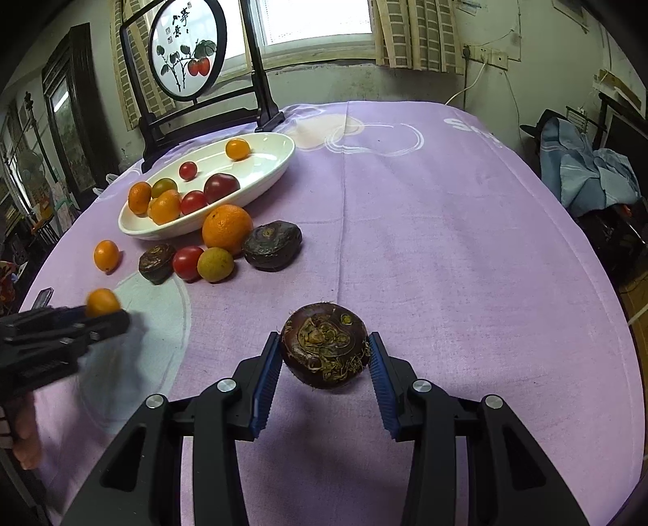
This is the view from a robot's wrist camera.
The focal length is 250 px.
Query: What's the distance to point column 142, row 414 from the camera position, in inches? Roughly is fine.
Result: approx. 2 inches
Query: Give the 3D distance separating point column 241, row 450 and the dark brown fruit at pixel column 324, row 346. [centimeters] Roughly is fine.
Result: approx. 8 centimeters
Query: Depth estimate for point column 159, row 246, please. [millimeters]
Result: approx. 203 millimeters
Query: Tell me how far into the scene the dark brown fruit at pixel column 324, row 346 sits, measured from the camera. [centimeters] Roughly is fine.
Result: approx. 11 centimeters
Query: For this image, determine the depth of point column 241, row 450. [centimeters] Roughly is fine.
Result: approx. 10 centimeters
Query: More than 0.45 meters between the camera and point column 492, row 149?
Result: nope
